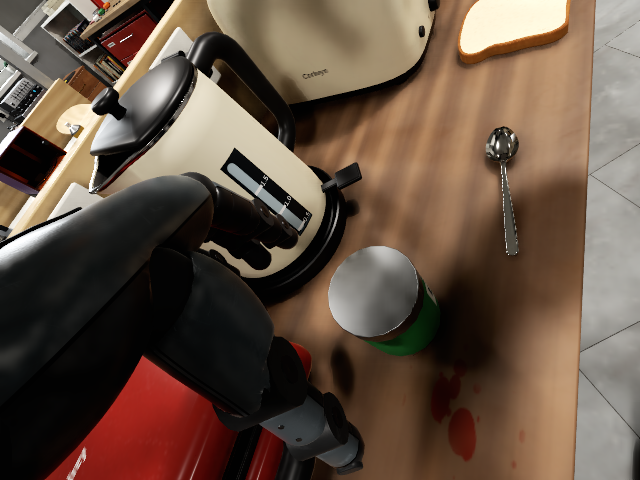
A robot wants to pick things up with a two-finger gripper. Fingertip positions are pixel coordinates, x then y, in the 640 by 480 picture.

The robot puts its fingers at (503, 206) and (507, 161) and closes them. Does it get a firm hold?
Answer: No

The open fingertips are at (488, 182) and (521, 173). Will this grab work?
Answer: Yes

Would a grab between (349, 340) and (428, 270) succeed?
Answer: Yes

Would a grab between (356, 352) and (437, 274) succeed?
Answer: Yes

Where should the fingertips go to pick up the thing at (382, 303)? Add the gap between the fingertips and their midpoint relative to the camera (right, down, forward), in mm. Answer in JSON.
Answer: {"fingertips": [[347, 341], [420, 260]], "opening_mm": 90, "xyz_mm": [53, 50, 274]}

